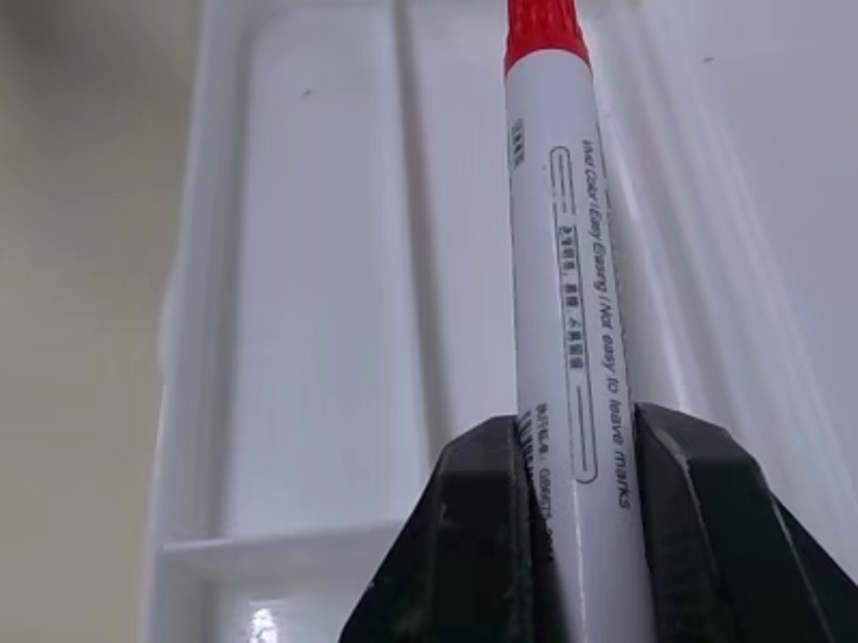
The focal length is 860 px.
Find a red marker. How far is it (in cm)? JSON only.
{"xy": [564, 375], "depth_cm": 9.3}
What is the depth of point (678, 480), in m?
0.076
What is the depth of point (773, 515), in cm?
7.1
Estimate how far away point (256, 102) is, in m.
0.176
